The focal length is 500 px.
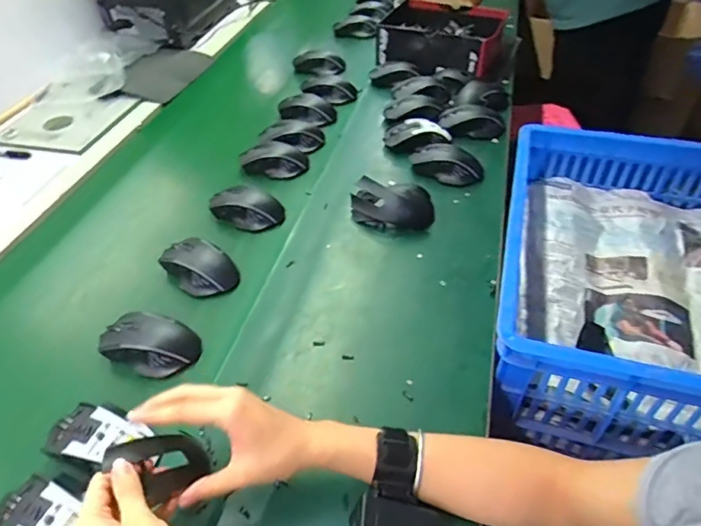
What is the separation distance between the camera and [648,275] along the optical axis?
28.34 inches

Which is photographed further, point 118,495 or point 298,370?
point 298,370

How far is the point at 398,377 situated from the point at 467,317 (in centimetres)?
12.4

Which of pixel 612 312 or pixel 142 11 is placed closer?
pixel 612 312

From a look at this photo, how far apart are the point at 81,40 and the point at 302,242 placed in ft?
2.528

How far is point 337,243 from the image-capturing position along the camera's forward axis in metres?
0.722

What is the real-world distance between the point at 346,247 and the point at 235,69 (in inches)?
26.04

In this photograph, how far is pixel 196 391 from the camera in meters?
0.425

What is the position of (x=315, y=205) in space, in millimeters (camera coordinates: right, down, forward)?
(-55, -89, 777)

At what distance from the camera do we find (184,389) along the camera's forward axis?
0.427 meters

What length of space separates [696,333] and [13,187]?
1063 millimetres

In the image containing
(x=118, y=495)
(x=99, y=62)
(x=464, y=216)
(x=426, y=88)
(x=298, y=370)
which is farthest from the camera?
(x=99, y=62)

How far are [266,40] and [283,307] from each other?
1.190 m

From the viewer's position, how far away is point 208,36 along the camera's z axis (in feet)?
4.436

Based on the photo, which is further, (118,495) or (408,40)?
(408,40)

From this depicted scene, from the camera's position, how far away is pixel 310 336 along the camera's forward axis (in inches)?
23.73

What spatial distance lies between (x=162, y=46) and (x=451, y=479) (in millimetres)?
1185

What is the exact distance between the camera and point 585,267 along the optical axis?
2.448 ft

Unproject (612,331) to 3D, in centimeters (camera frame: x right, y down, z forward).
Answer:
(35.1, 9.3, 67.8)

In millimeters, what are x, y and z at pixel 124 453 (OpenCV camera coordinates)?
(-178, 150, 398)

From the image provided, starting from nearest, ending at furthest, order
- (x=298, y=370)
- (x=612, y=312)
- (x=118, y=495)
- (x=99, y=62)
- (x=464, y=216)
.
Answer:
(x=118, y=495), (x=298, y=370), (x=612, y=312), (x=464, y=216), (x=99, y=62)

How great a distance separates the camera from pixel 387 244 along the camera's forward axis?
723 millimetres

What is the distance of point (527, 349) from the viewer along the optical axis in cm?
52.0
